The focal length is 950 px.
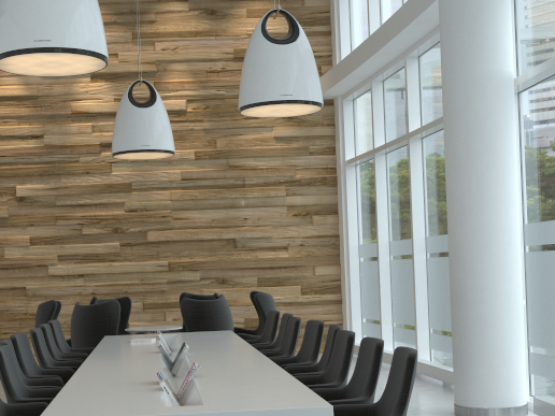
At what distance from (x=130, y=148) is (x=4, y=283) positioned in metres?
4.40

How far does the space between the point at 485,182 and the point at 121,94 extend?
865 centimetres

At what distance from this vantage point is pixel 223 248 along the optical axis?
633 inches

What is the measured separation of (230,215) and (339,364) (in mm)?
9314

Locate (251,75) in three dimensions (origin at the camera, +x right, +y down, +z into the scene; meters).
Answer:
(-0.27, -1.33, 9.73)

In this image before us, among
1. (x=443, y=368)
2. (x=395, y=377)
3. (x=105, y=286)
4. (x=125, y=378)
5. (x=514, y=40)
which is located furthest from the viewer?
(x=105, y=286)

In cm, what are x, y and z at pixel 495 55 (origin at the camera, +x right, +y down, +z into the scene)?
(198, -138, 896)

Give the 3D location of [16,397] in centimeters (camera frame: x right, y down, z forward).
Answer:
(-179, 130, 640)

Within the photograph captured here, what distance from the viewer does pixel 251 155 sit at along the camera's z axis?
1617cm

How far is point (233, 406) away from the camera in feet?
16.1

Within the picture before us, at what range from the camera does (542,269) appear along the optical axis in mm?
9299

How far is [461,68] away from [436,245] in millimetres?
3917

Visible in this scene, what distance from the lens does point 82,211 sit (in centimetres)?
1590

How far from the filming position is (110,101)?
52.7 feet

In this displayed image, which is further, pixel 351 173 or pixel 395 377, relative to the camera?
pixel 351 173

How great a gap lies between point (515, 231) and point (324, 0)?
334 inches

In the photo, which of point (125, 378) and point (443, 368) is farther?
point (443, 368)

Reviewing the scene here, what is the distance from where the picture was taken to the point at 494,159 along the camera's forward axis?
29.2 ft

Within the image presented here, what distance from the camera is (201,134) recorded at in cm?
1617

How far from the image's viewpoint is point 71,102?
52.5 ft

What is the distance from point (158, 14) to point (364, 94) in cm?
375

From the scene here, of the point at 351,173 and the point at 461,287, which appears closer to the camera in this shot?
the point at 461,287

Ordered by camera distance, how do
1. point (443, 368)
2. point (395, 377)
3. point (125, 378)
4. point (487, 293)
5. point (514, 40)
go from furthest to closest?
1. point (443, 368)
2. point (514, 40)
3. point (487, 293)
4. point (125, 378)
5. point (395, 377)
